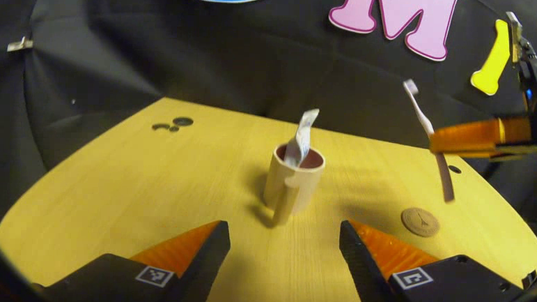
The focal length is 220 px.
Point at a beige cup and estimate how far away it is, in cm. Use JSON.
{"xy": [290, 186], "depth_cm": 23.0}
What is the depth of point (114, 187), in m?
0.26
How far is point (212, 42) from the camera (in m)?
0.49
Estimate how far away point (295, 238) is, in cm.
26.9
